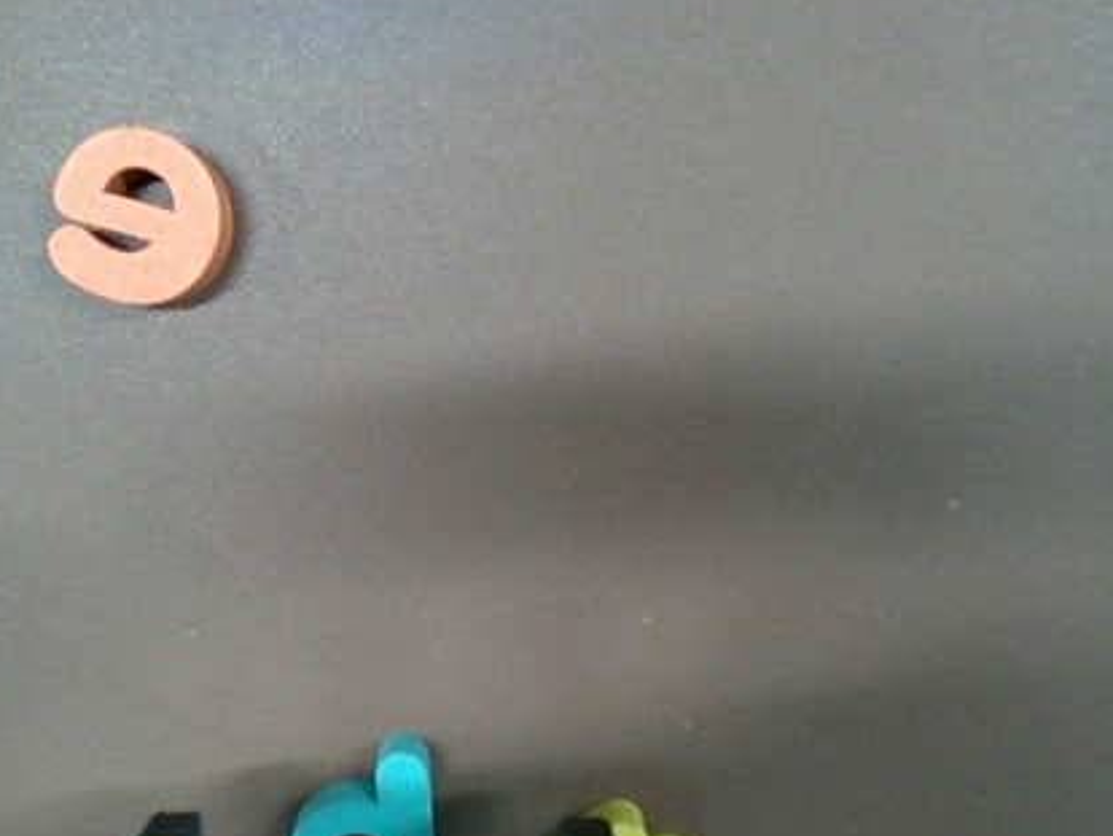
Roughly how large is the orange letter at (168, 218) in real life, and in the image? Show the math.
Actual size ≈ 2.7 cm
Edges: (54, 205), (236, 227)
Size in the image = √((236 − 54)² + (227 − 205)²) = 183 px
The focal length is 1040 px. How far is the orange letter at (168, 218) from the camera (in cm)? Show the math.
Distance from the camera = focal length × actual size / size in the image = 1040 × 2.7 / 183 = 15.3 cm
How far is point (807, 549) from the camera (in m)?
0.17
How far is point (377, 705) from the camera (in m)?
0.17
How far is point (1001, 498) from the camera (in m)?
0.16
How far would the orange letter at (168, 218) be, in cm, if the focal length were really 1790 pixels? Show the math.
Distance from the camera = focal length × actual size / size in the image = 1790 × 2.7 / 183 = 26.4 cm
